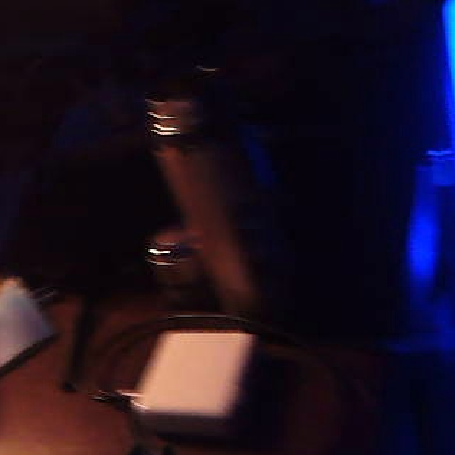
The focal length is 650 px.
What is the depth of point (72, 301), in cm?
67.6
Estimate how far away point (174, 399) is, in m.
0.484
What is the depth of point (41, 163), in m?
0.871
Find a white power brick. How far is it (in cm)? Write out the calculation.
Location: (195, 377)
Endpoints: (183, 435), (201, 331)
Span in pixels = sqrt((201 - 183)^2 + (435 - 331)^2) = 106 px
Real span: about 8.3 cm
Depth = focal length * real span / span in pixels = 650 * 8.3 / 106 = 50.9 cm
